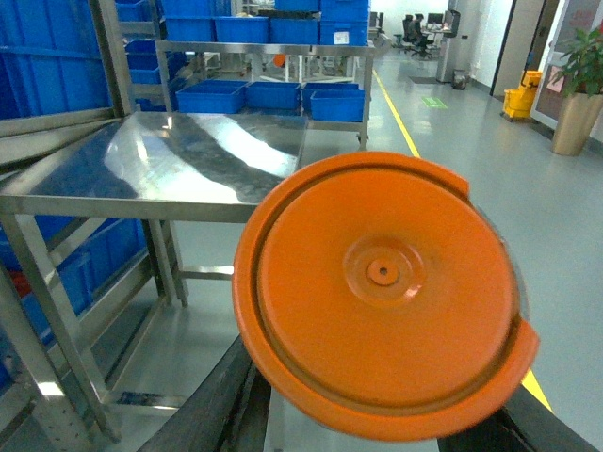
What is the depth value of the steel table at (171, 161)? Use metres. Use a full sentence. The distance between the lens and the steel table at (171, 161) is 0.817 meters.
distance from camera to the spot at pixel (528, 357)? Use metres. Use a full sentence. Seen from the camera, the spot at pixel (528, 357) lies at a depth of 0.064 meters.
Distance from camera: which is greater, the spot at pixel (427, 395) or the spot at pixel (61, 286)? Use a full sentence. Checking the spot at pixel (427, 395) against the spot at pixel (61, 286), the farther from the camera turns out to be the spot at pixel (61, 286).
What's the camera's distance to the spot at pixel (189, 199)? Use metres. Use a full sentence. The spot at pixel (189, 199) has a depth from the camera of 0.656 meters.
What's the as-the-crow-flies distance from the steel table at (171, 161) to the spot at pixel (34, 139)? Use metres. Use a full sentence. Going straight from the steel table at (171, 161) to the spot at pixel (34, 139) covers 0.283 meters.
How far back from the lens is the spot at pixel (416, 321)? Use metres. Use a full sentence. The spot at pixel (416, 321) appears at a camera distance of 0.067 meters.
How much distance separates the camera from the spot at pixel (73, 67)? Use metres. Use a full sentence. In camera coordinates, the spot at pixel (73, 67) has a depth of 0.999 meters.
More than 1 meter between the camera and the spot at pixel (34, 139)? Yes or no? No
